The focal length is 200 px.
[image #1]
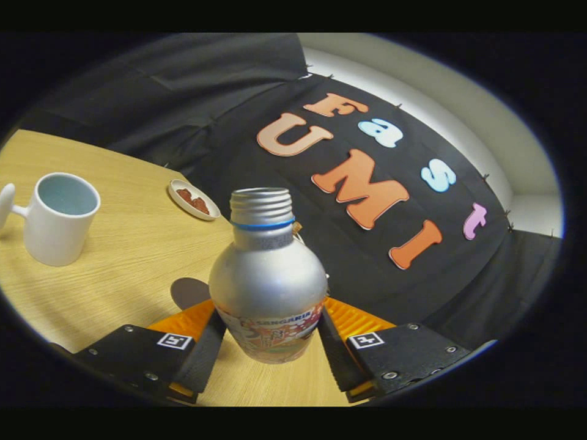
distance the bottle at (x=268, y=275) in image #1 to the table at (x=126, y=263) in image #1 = 0.22 m
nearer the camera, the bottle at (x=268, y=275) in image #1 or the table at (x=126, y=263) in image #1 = the bottle
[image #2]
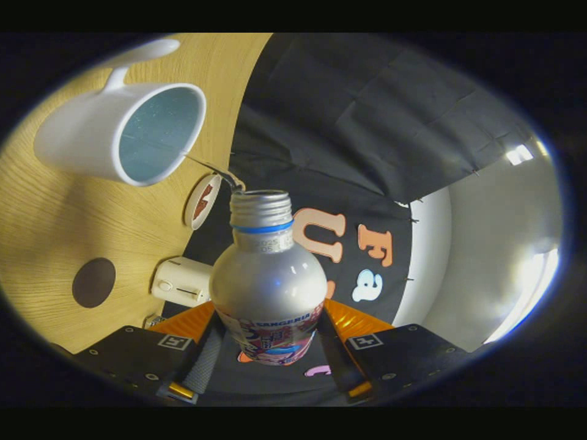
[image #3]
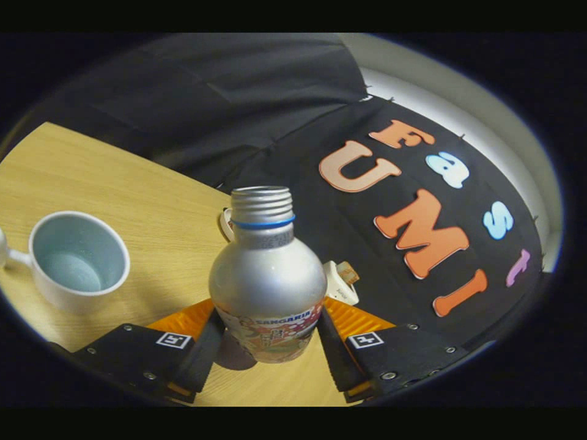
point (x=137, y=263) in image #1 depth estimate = 0.20 m
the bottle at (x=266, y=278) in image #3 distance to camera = 0.09 m
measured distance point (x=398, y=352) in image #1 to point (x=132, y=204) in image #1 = 0.43 m
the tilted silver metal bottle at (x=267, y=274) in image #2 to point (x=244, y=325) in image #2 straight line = 0.04 m
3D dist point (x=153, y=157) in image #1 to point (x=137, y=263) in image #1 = 0.66 m
